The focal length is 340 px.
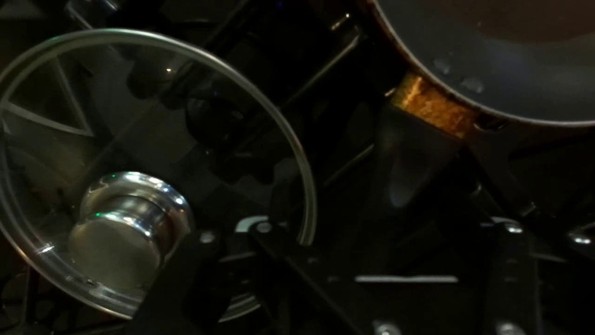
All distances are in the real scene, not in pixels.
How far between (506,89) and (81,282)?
27.3 centimetres

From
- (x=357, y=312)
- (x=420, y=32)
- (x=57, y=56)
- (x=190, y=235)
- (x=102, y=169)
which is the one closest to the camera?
(x=357, y=312)

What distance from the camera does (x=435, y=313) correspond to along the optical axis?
0.280ft

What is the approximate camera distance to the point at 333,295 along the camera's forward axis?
0.082 metres

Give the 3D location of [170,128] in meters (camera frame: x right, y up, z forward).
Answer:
(-0.073, 0.023, 0.193)

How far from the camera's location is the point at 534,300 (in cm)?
8.2

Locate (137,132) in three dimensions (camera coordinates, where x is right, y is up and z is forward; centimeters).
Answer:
(-9.2, 2.0, 19.4)

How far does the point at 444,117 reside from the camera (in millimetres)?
146

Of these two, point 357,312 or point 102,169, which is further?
point 102,169

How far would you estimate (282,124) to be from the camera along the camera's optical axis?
0.173 metres

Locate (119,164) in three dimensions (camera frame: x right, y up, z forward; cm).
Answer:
(-10.6, 0.2, 20.2)

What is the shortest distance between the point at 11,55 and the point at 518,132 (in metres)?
0.337

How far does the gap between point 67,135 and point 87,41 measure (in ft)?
0.205

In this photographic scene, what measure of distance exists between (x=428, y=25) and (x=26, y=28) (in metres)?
0.246

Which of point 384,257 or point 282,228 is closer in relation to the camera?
point 282,228

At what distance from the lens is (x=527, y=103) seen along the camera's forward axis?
14.2cm

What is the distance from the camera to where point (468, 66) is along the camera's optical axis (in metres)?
0.147

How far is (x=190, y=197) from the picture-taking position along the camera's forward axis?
21.0 cm

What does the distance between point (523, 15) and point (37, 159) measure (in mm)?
267

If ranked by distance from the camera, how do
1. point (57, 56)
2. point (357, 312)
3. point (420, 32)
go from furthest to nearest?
point (57, 56) > point (420, 32) > point (357, 312)

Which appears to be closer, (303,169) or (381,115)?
(381,115)

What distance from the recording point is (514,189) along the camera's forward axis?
0.759 ft

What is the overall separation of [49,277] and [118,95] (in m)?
0.133
